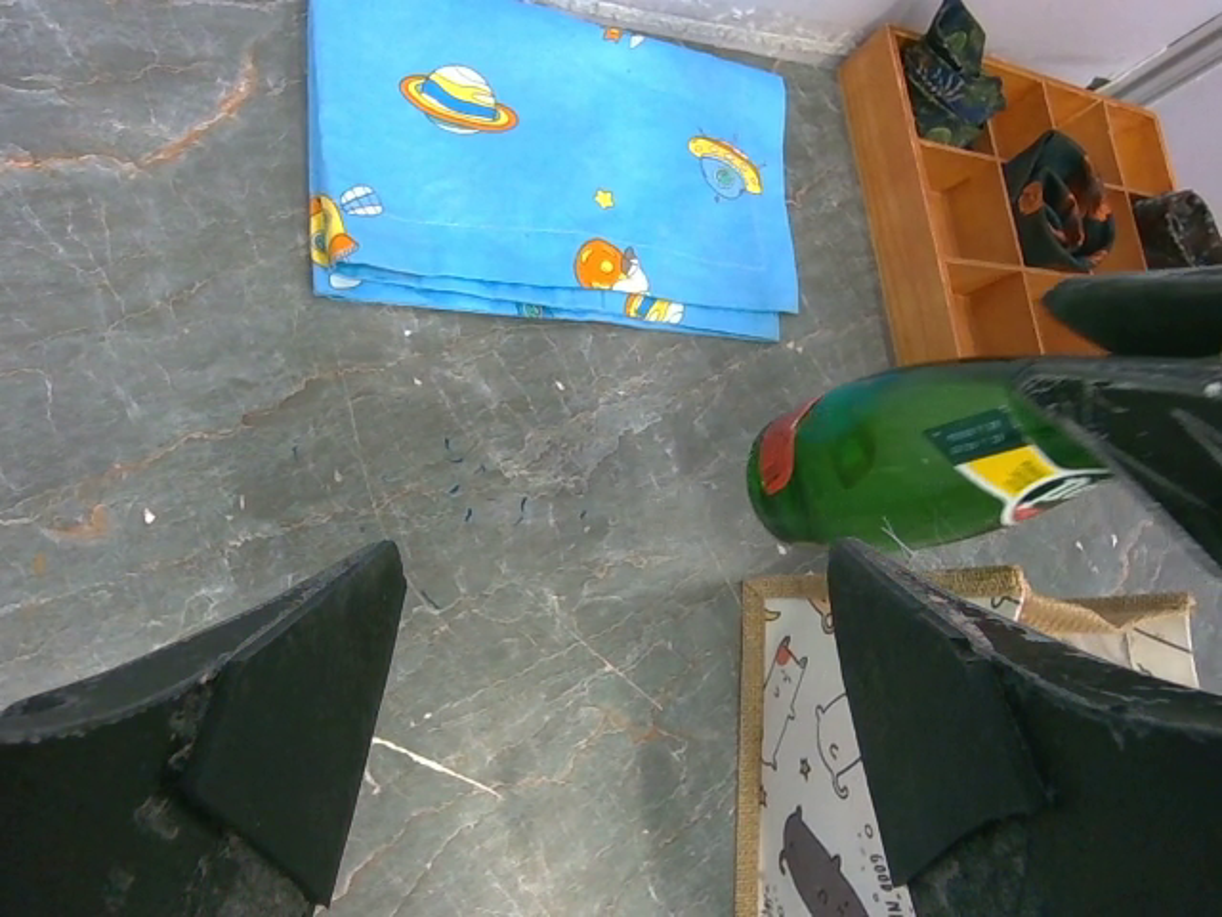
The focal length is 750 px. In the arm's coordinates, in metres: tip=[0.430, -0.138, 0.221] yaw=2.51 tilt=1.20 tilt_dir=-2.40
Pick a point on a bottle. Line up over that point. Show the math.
Bottle: pixel (919, 457)
Spot straight below the gripper: (403, 616)
Offset right in the picture ≈ 0.131 m
Offset up in the picture ≈ 0.043 m
Picture right, in the arm's axes = (cos(yaw), sin(yaw)) = (cos(2.51), sin(2.51)) = (-0.807, 0.590)
Picture up, in the arm's axes = (-sin(yaw), cos(yaw)) = (-0.590, -0.807)
Move = offset right × picture right + offset up × picture up = 0.131 × (-0.807, 0.590) + 0.043 × (-0.590, -0.807) = (-0.131, 0.043) m
New position = tip + move = (0.430, -0.138) + (-0.131, 0.043) = (0.299, -0.095) m
Distance to move = √((-0.131)² + 0.043²) = 0.138 m
Lined up before the move (within 0.02 m)? 0.138 ≥ 0.02, so no
